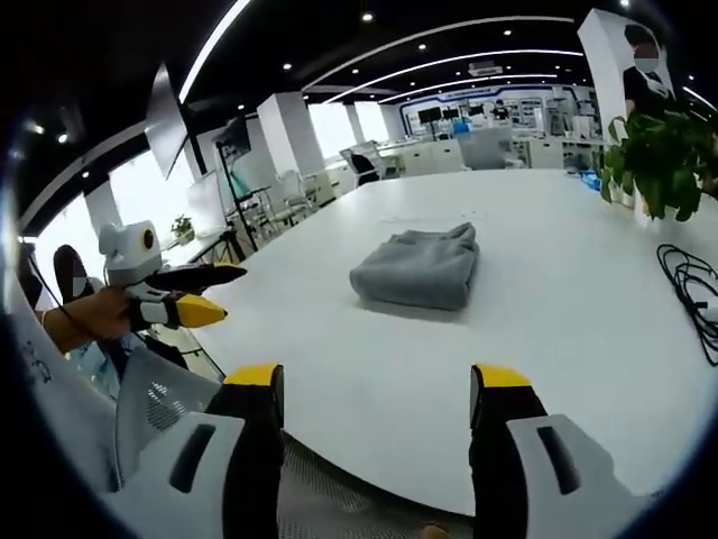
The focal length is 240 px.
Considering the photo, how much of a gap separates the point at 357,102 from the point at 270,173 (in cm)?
319.0

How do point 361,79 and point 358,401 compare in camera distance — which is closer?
point 358,401

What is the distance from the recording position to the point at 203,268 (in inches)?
9.59

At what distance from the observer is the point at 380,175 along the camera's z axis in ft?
8.978

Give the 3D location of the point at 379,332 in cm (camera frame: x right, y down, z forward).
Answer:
(1.2, 9.9, 32.3)

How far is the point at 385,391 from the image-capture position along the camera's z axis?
0.238m

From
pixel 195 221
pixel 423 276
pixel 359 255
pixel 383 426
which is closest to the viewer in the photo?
pixel 383 426

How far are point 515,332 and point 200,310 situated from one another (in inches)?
13.78

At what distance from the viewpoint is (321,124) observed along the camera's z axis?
5088 mm

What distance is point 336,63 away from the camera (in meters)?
3.272

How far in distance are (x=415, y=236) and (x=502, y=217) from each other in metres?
0.247

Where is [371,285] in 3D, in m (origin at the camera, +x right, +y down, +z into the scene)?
(0.002, 0.037, 0.375)

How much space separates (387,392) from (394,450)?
0.072 metres

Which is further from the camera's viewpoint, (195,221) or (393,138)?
(393,138)

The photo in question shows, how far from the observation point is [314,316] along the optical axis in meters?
0.393

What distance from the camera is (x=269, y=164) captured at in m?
4.563

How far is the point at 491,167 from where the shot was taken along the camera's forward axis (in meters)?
2.083
